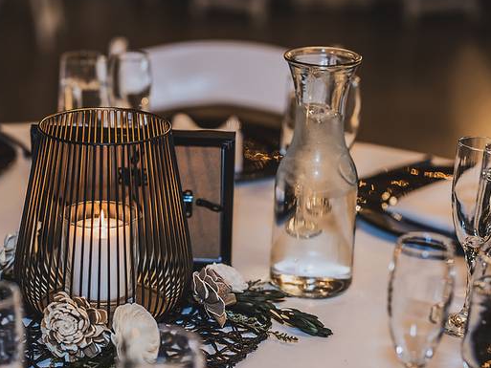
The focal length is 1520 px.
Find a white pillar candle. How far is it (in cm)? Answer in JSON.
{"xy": [100, 252], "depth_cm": 154.8}
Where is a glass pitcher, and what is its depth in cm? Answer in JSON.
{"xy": [316, 181], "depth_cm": 168.1}
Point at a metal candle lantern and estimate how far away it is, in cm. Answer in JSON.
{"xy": [104, 211], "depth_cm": 154.7}
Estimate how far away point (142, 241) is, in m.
1.557
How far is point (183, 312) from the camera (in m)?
1.651
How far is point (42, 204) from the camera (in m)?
1.567
